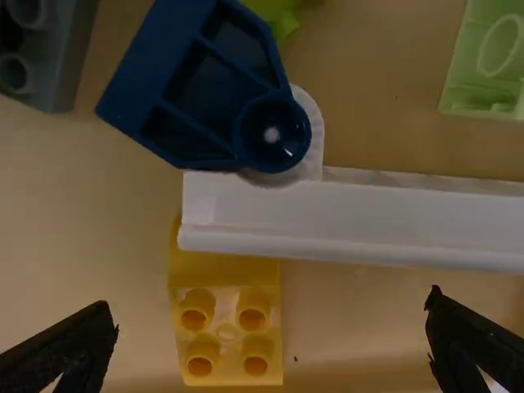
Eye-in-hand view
Input: If I want the fingers aimed exactly at the yellow block at 228,332, how do I shift them without going forward (m)?
Output: left: 0.013 meters, down: 0.005 meters
